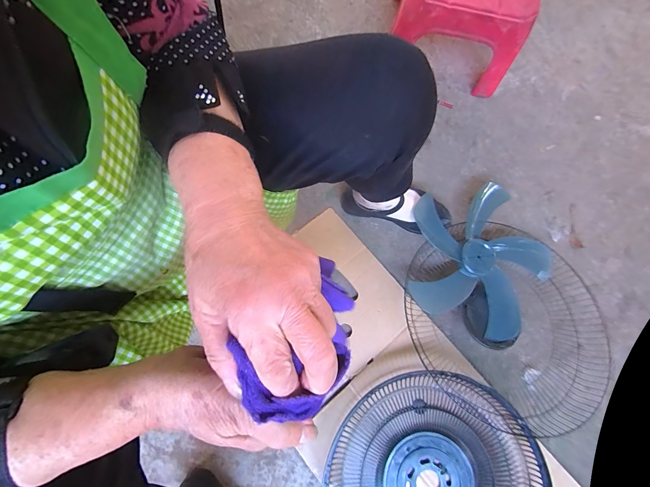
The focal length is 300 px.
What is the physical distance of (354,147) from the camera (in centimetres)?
26.1

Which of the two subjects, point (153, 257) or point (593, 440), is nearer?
point (153, 257)

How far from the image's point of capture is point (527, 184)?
0.72 m

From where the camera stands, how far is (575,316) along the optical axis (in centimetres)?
63.4

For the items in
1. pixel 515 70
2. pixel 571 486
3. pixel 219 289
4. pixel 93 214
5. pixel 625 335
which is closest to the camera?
pixel 219 289

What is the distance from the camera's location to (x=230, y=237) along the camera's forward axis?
0.590 ft

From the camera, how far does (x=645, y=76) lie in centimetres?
82.5

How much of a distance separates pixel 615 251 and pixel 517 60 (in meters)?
0.55

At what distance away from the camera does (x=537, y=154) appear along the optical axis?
28.72 inches

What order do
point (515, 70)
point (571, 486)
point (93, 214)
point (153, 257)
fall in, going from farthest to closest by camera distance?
point (515, 70) > point (571, 486) > point (153, 257) > point (93, 214)

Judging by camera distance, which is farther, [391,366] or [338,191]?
[338,191]

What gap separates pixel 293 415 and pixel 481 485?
1.977 feet

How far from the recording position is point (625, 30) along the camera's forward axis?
84.9cm

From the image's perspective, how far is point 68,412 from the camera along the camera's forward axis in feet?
0.58

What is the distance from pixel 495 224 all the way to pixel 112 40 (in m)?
0.72

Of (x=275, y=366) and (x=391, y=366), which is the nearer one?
(x=275, y=366)

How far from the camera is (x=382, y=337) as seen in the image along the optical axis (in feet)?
2.01

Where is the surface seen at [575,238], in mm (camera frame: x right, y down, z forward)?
(586, -11, 695)

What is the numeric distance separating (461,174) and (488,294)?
11.46 inches

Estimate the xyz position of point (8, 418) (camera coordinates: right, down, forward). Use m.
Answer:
(-0.188, 0.104, 0.177)

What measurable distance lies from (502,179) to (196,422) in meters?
0.80

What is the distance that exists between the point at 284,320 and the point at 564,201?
823mm

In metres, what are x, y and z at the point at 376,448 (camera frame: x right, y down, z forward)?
(0.100, 0.395, 0.573)
